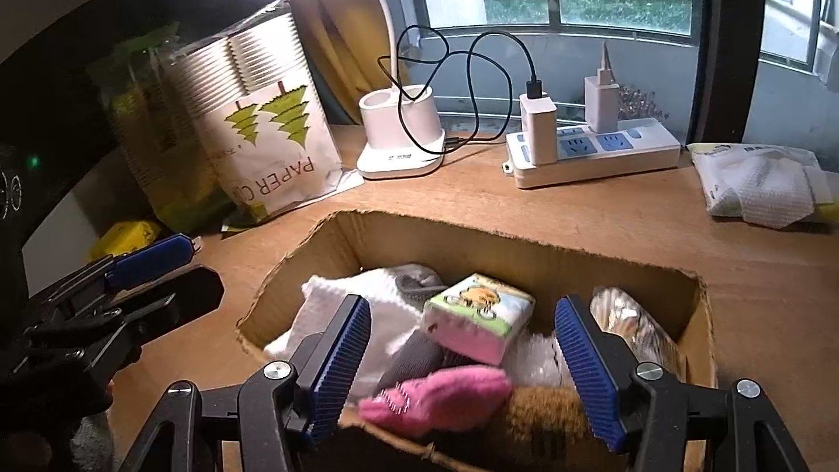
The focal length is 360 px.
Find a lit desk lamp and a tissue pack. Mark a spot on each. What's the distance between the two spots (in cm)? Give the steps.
Lit desk lamp: pixel (397, 141), depth ≈ 42.1 cm
Tissue pack: pixel (479, 316), depth ≈ 17.8 cm
Gap in the image plane ≈ 15.8 cm
Depth gap = 42.1 - 17.8 = 24.3 cm
Total distance = √(gap in the image plane² + depth gap²) = √(15.8² + 24.3²) = 29.0 cm
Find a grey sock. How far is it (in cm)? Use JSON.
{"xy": [411, 357], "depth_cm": 18.8}
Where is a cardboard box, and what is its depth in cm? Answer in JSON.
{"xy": [502, 245], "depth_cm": 22.0}
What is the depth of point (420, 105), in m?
0.403
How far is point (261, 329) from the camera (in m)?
0.203
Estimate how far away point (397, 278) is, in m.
0.245
